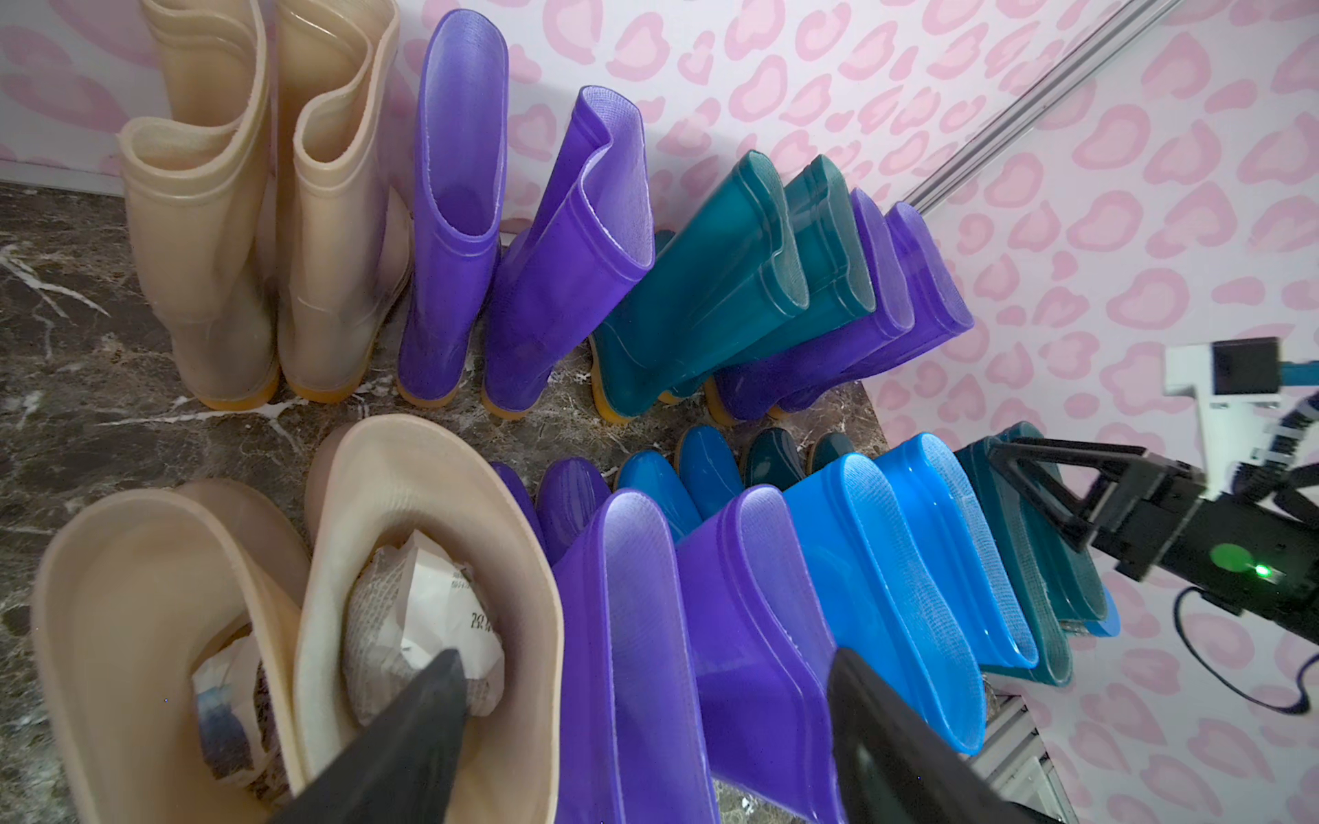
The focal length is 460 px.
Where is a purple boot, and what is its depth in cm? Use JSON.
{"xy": [584, 253], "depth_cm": 28.8}
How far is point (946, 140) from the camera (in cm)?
69.1
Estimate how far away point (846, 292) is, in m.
0.391
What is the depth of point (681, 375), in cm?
44.9
